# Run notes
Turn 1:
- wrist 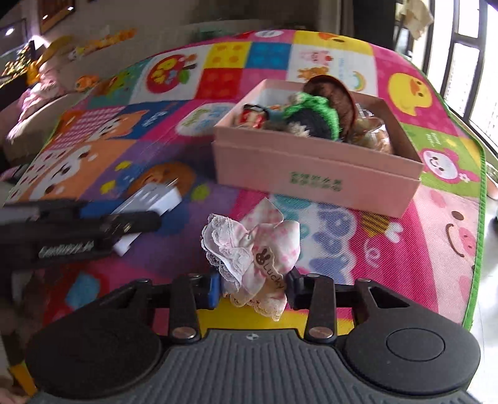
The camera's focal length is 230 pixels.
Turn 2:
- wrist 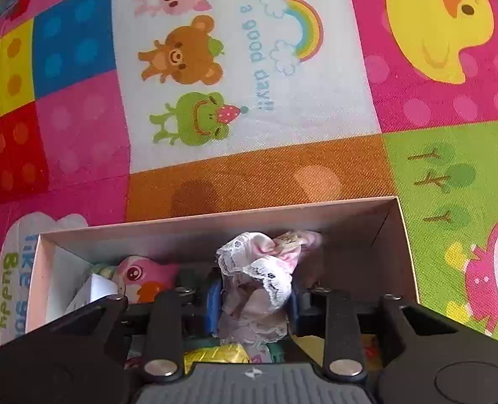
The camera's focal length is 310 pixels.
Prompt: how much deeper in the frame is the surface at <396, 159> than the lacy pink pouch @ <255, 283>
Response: The surface at <396, 159> is more remote from the camera than the lacy pink pouch @ <255, 283> by 9.1 centimetres.

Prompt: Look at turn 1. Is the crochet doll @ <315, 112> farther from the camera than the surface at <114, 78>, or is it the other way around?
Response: Measured from the camera, the farther of the crochet doll @ <315, 112> and the surface at <114, 78> is the surface at <114, 78>.

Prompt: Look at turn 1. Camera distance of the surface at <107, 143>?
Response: Relative to the camera, the surface at <107, 143> sits at a depth of 33.6 centimetres.

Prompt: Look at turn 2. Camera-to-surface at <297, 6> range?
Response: The surface at <297, 6> lies at roughly 20.9 centimetres from the camera.

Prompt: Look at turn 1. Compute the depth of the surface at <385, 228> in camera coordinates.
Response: The distance between the lens and the surface at <385, 228> is 20.1 centimetres.

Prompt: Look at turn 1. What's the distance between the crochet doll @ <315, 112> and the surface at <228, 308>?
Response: The vector from the crochet doll @ <315, 112> to the surface at <228, 308> has a length of 18.6 centimetres.

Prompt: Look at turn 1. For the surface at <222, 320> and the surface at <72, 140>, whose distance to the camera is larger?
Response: Given the surface at <222, 320> and the surface at <72, 140>, the farther one from the lens is the surface at <72, 140>.

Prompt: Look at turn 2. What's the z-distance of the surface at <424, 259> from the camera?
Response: The depth of the surface at <424, 259> is 17.6 centimetres.

